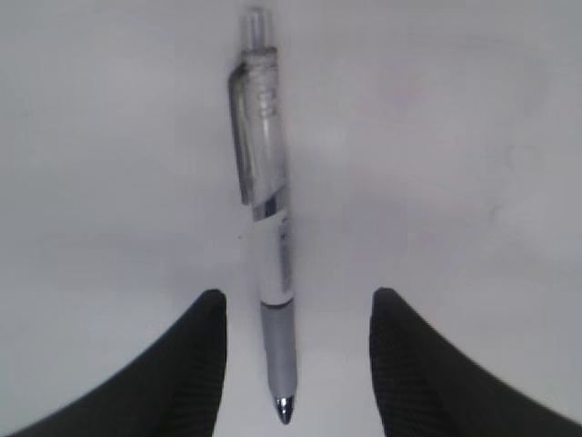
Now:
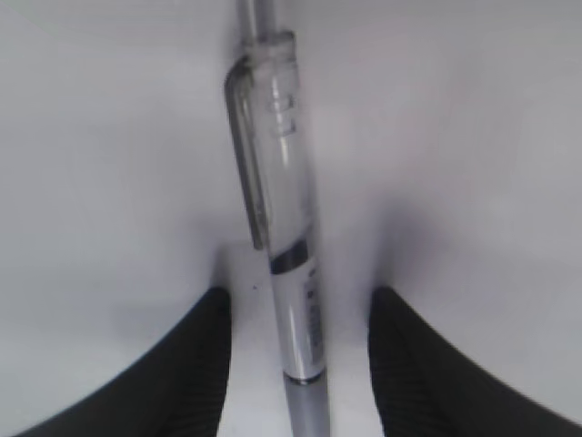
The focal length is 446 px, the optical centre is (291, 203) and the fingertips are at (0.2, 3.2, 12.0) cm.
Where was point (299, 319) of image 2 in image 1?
[273, 256]
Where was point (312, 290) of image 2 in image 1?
[284, 234]
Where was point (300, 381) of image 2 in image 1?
[272, 306]
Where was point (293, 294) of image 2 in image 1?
[269, 235]
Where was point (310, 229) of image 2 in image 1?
[284, 188]
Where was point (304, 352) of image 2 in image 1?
[275, 283]
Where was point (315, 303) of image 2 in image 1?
[286, 244]
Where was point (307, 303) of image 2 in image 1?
[280, 243]
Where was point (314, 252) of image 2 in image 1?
[287, 205]
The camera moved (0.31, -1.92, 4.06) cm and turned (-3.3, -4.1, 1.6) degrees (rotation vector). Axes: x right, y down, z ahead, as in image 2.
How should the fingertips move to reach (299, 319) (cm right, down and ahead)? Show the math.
Match in image 1: (273, 256)
Lens distortion: small
With the camera's turn undone = (273, 256) rotated by (3.3, 4.1, -1.6) degrees = (306, 230)
Shift in y = 230 - 319 = -89 px
Pixels from centre = 230 - 203 = 27 px
Depth = (focal length * move down - pixels from centre * move ahead) / shift = (446 * (-1.92) - 27 * 4.06) / (-89) = (-856.32 - 109.62) / (-89) = -965.94 / (-89) = 10.9 cm
Right of the camera = (x - centre x) * depth / focal length = (299 - 291) * 10.9 / 446 = 0.2 cm
Down from the camera = (y - centre y) * depth / focal length = (319 - 203) * 10.9 / 446 = 2.8 cm
Offset = (right, down, depth) - fingertips = (0.2, 2.8, 10.9) - (0.2, 3.2, 12.0) = (0.0, -0.4, -1.1) cm
Would closing now pinch that exact spot? yes
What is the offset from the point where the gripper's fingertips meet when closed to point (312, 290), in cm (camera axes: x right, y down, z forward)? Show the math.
Match in image 1: (284, 234)
Lens distortion: small
With the camera's turn undone = (284, 234) rotated by (3.3, 4.1, -1.6) degrees = (316, 208)
Shift in y = 208 - 290 = -82 px
Pixels from centre = 208 - 203 = 5 px
Depth = (focal length * move down - pixels from centre * move ahead) / shift = (446 * (-1.92) - 5 * 4.06) / (-82) = (-856.32 - 20.3) / (-82) = -876.62 / (-82) = 10.7 cm
Right of the camera = (x - centre x) * depth / focal length = (312 - 291) * 10.7 / 446 = 0.5 cm
Down from the camera = (y - centre y) * depth / focal length = (290 - 203) * 10.7 / 446 = 2.1 cm
Offset = (right, down, depth) - fingertips = (0.5, 2.1, 10.7) - (0.2, 3.2, 12.0) = (0.3, -1.1, -1.3) cm
Would closing now pinch that exact spot? maybe
